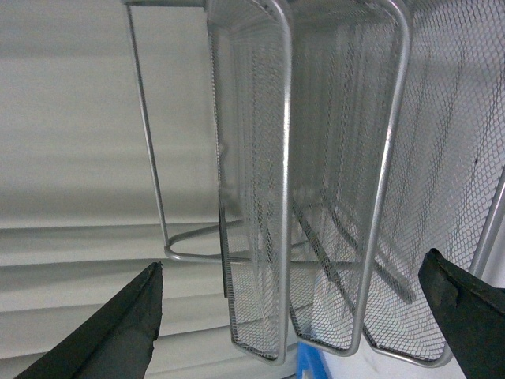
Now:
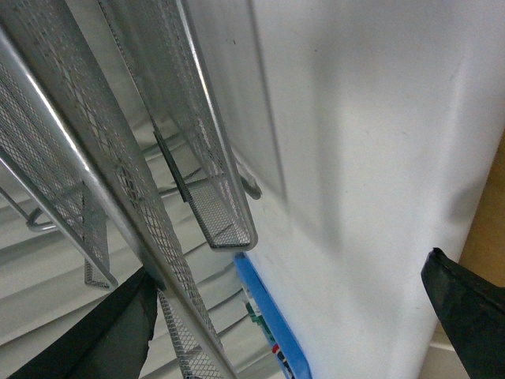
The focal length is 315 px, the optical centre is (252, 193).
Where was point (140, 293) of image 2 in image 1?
on the gripper
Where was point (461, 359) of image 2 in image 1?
on the gripper
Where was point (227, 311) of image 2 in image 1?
out of view
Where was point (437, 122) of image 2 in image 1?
out of view
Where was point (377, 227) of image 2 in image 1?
out of view
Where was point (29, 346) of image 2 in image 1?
hidden
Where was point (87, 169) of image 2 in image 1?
moved
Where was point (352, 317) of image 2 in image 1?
out of view
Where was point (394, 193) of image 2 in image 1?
out of view
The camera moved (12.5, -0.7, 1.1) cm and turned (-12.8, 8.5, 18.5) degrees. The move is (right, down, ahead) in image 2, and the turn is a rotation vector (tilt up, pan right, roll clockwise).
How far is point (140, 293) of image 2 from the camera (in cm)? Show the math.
Same point in image 1: it moves with the camera, so can't triangulate
Depth by eye ≈ 8.4 cm
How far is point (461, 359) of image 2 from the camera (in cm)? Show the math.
Same point in image 1: it moves with the camera, so can't triangulate
Depth by eye ≈ 8.3 cm
